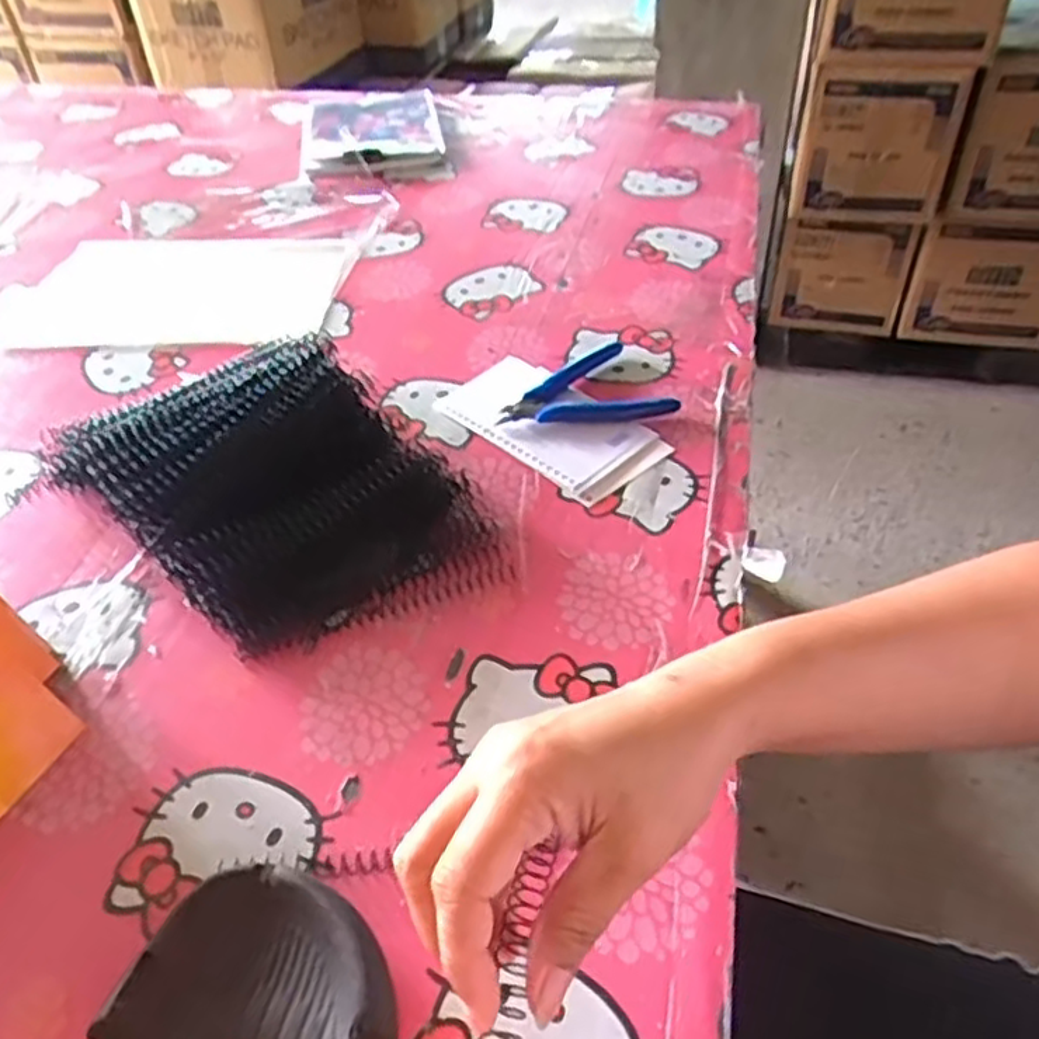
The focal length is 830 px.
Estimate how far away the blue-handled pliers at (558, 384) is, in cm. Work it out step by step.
Edge pixels: (500, 411), (681, 403)
Real span across the view ≈ 12.7 cm
Span in the image = √((681 - 500)² + (411 - 403)²) = 181 px
Depth = focal length · real span / span in the image = 830 · 12.7 / 181 = 58.2 cm
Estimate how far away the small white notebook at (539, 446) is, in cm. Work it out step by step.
Edge pixels: (436, 404), (671, 452)
Real span across the view ≈ 16.3 cm
Span in the image = √((671 - 436)² + (452 - 404)²) = 240 px
Depth = focal length · real span / span in the image = 830 · 16.3 / 240 = 56.4 cm
